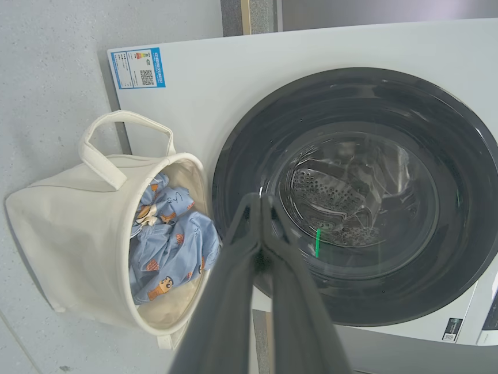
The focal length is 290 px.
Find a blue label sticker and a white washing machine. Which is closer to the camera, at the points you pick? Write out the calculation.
Blue label sticker: at (138, 64), depth ≈ 48.9 cm
White washing machine: at (422, 132), depth ≈ 42.5 cm
Comparison: 42.5 < 48.9
Closer: white washing machine
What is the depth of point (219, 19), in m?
0.843
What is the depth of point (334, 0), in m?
0.939
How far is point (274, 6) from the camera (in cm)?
98.0
